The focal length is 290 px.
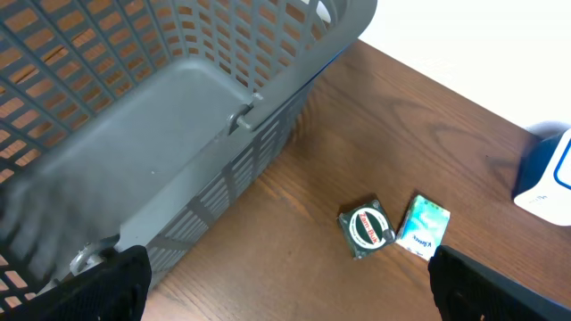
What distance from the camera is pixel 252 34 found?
0.353 metres

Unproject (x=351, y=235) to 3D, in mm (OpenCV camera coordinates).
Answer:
(87, 102, 394)

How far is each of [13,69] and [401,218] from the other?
50.5cm

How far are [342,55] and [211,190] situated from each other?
40.9 cm

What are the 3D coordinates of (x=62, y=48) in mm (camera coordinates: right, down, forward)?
(-250, -124, 316)

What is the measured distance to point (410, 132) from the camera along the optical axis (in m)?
0.490

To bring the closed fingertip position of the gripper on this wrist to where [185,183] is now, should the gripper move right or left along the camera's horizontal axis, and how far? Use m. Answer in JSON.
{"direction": "left", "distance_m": 0.055}

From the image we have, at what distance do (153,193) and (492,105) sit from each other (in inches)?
23.03

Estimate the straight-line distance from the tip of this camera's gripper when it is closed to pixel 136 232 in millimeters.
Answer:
89

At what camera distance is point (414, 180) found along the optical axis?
45.8cm

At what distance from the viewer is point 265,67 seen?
0.389 m

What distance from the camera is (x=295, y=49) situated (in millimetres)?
319

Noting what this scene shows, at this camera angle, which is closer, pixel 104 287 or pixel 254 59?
pixel 104 287

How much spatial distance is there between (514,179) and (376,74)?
0.291 meters

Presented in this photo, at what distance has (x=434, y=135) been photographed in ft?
1.615

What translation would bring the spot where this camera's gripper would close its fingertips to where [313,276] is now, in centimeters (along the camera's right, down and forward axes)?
(3.5, 12.4, 29.7)

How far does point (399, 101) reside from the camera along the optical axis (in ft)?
1.684

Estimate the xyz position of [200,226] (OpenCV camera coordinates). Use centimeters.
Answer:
(-9.4, 7.0, 30.8)

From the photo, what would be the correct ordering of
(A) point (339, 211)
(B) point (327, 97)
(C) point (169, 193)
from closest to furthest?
1. (C) point (169, 193)
2. (A) point (339, 211)
3. (B) point (327, 97)

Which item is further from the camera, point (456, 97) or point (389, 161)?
point (456, 97)

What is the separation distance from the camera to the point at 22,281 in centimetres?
34.5

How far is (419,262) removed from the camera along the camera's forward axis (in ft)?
1.349

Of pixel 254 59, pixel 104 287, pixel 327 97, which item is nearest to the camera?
pixel 104 287

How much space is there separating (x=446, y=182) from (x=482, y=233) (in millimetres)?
90

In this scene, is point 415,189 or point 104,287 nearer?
point 104,287

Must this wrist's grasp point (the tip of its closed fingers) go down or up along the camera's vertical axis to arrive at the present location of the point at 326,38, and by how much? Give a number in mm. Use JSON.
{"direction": "up", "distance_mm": 118}
